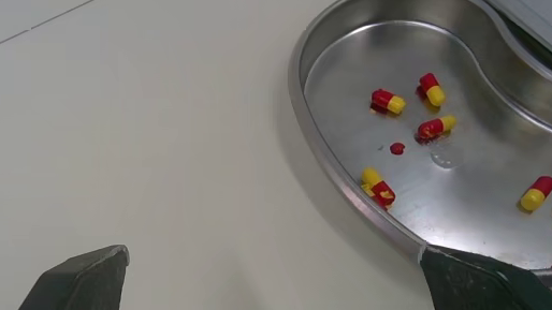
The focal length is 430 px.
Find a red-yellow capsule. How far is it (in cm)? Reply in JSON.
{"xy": [434, 128], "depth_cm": 20.3}
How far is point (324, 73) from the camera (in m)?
0.232
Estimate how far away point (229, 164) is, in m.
0.219
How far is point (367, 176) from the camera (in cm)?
19.9
